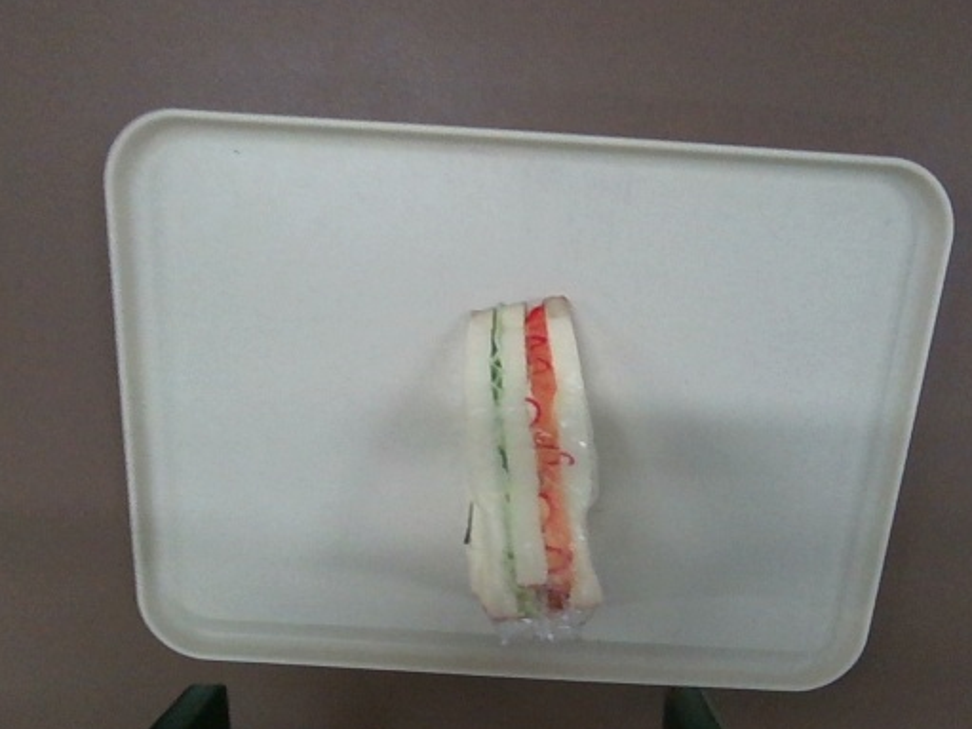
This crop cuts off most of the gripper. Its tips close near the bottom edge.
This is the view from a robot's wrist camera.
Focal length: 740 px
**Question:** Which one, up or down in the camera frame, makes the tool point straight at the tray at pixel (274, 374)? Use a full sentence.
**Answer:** Seen from the hand camera, aiming at the tray calls for a shift up.

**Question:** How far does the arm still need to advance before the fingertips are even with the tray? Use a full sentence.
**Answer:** In the pointing direction, the distance still to close between the jaws and the tray is 203mm.

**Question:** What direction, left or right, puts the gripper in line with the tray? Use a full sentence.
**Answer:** The tray lies to the gripper's left.

